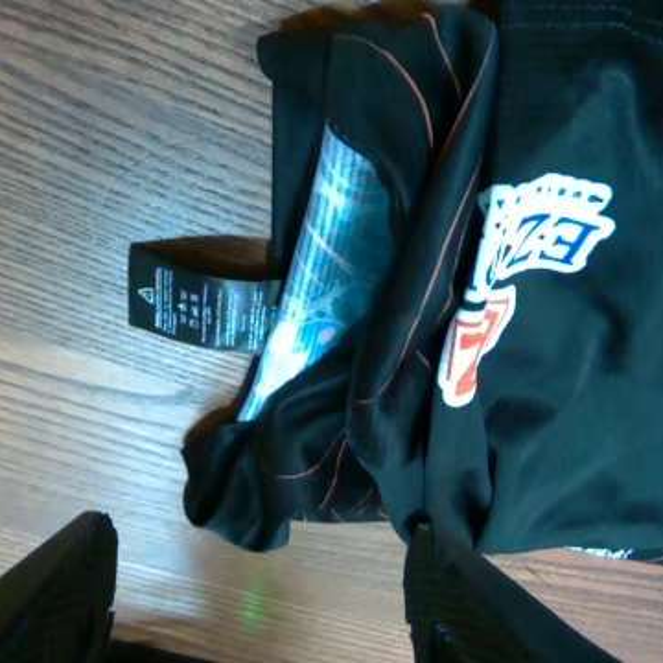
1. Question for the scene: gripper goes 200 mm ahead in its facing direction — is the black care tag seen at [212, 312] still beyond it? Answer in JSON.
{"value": false}
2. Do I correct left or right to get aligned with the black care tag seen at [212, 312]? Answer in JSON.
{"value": "left"}
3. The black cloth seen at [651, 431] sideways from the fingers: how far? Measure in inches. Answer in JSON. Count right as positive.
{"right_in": 4.6}
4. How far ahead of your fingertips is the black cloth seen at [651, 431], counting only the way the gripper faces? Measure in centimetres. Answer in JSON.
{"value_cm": 7.8}
